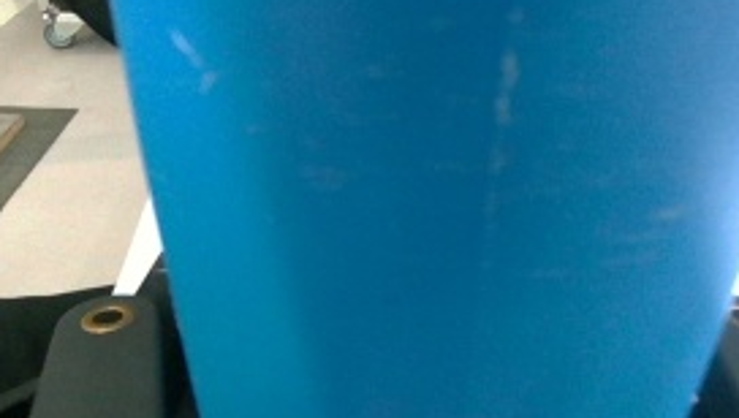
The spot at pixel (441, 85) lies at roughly 3.9 centimetres from the camera.
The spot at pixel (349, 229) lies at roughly 4.6 centimetres from the camera.
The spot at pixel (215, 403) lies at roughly 6.4 centimetres from the camera.
